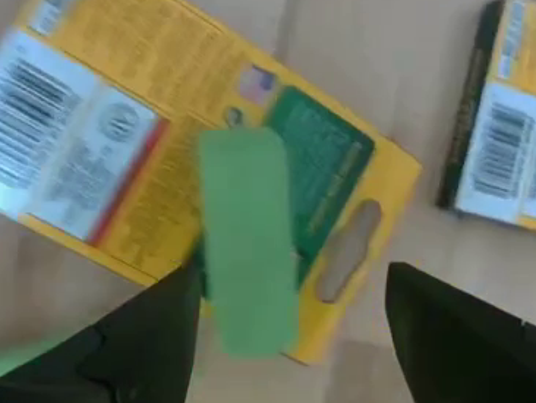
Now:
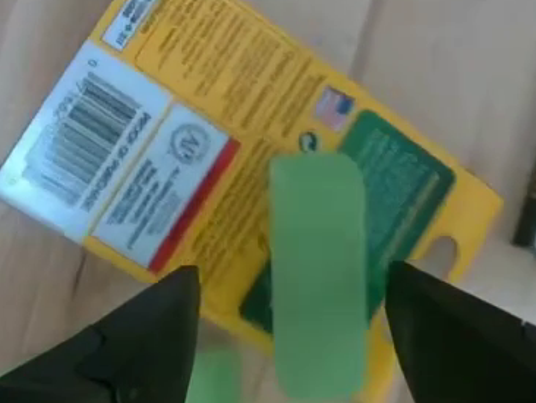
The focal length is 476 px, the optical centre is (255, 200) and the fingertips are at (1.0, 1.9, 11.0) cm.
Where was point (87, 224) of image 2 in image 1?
[24, 203]
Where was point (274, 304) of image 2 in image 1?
[210, 270]
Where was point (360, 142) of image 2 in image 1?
[285, 116]
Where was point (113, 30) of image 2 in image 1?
[39, 16]
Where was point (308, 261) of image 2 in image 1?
[237, 229]
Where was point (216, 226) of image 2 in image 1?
[148, 199]
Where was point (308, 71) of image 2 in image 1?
[231, 50]
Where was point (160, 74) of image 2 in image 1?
[87, 57]
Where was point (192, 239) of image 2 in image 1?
[127, 212]
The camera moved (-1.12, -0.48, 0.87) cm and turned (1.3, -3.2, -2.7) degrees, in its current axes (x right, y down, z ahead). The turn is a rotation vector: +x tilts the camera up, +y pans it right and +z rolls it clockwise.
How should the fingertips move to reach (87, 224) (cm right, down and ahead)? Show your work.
In image 1: (24, 203)
Lens distortion: small
Corrected for the turn = (24, 203) rotated by (-1.3, 3.2, 2.7) degrees = (56, 204)
Disparity in x = 56 − 87 = -31 px
Pixels from centre = 56 − 255 = -199 px
Depth = (focal length × move right − pixels from centre × move ahead) / disparity = (476 × (-1.12) − (-199) × 0.87) / (-31) = (-533.12 − (-173.13)) / (-31) = -359.99 / (-31) = 11.6 cm
Right of the camera = (x − centre x) × depth / focal length = (87 − 255) × 11.6 / 476 = -4.1 cm
Down from the camera = (y − centre y) × depth / focal length = (224 − 200) × 11.6 / 476 = 0.6 cm
From the fingertips = (right, down, depth) − fingertips = (-4.1, 0.6, 11.6) − (1.0, 1.9, 11.0) = (-5.1, -1.3, 0.6) cm
If I closed now, would that point be between the fingertips? no
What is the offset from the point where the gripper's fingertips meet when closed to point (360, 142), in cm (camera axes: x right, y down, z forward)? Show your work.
In image 1: (285, 116)
Lens distortion: small
Corrected for the turn = (285, 116) rotated by (-1.3, 3.2, 2.7) degrees = (315, 129)
Disparity in x = 315 − 360 = -45 px
Pixels from centre = 315 − 255 = 60 px
Depth = (focal length × move right − pixels from centre × move ahead) / disparity = (476 × (-1.12) − 60 × 0.87) / (-45) = (-533.12 − 52.2) / (-45) = -585.32 / (-45) = 13.0 cm
Right of the camera = (x − centre x) × depth / focal length = (360 − 255) × 13.0 / 476 = 2.9 cm
Down from the camera = (y − centre y) × depth / focal length = (142 − 200) × 13.0 / 476 = -1.6 cm
From the fingertips = (right, down, depth) − fingertips = (2.9, -1.6, 13.0) − (1.0, 1.9, 11.0) = (1.9, -3.5, 2.0) cm
If I closed now, would that point be between the fingertips? no
